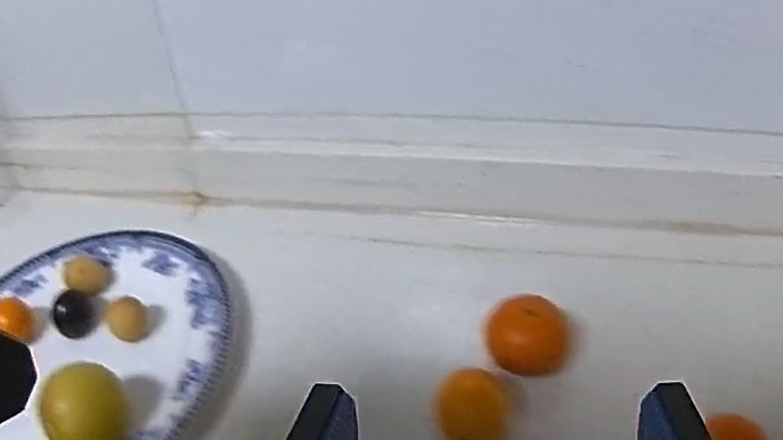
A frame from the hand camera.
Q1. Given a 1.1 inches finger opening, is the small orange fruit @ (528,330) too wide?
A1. Yes.

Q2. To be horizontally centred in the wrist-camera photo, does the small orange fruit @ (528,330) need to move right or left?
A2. Left.

